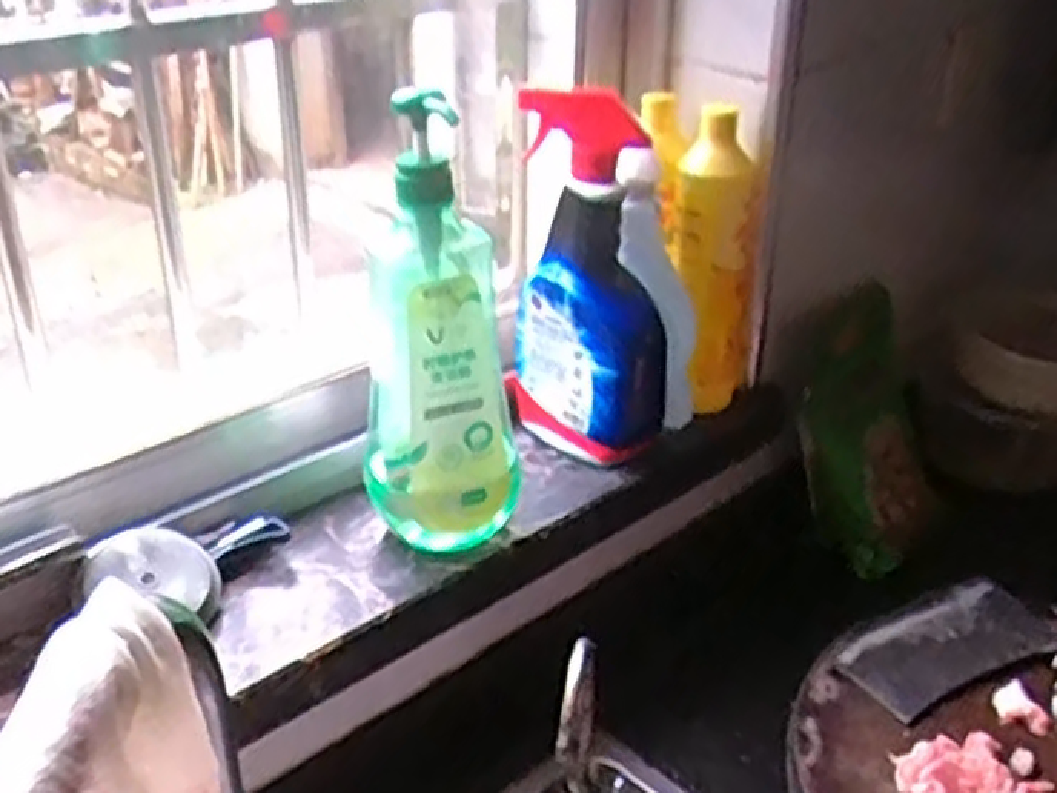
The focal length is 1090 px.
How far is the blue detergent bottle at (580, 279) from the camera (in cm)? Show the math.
Opposite edges: (597, 86), (583, 461)
Physical span ≈ 28.6 cm
Span in the image = √((597 − 583)² + (461 − 86)²) = 375 px
Distance from the camera = focal length × physical span / span in the image = 1090 × 28.6 / 375 = 83.1 cm
